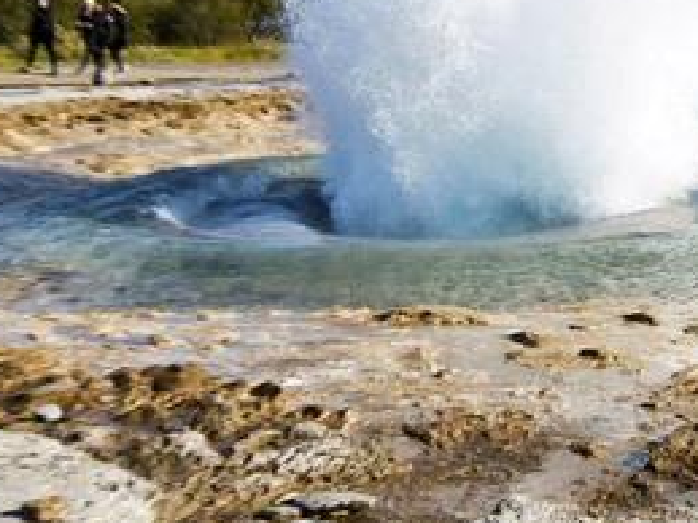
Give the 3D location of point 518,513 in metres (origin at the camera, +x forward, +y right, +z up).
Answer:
(5.27, 0.58, -0.86)

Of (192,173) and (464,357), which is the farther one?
(192,173)

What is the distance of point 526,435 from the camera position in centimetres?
644

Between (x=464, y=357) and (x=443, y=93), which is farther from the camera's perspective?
(x=443, y=93)

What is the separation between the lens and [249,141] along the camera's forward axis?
65.9 ft

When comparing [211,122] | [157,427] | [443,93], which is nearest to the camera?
[157,427]

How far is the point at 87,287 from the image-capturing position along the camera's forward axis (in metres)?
10.5

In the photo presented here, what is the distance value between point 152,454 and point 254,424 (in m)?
0.50

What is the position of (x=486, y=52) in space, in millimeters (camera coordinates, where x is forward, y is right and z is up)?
(12959, 1171, 1789)

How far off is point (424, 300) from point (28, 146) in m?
9.61

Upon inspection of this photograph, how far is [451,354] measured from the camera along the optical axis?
25.9 ft

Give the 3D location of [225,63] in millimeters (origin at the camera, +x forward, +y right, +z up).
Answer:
(34588, -2766, 4459)

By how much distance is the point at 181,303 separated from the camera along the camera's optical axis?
9945mm

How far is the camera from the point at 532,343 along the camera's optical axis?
806cm

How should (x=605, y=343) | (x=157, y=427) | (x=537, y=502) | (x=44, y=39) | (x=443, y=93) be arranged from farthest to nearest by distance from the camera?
(x=44, y=39), (x=443, y=93), (x=605, y=343), (x=157, y=427), (x=537, y=502)

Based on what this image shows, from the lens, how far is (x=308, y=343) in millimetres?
8262

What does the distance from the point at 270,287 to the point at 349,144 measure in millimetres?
3506

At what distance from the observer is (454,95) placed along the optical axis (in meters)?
13.0

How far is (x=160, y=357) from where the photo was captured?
7959 millimetres

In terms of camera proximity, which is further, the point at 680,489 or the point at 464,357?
the point at 464,357

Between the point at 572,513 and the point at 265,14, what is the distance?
1462 inches

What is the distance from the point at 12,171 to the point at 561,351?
10.2 meters

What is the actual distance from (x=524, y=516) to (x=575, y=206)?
823 cm
